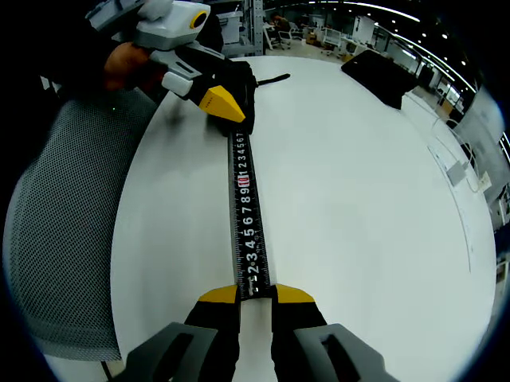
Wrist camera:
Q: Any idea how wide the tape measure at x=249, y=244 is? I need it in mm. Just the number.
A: 22
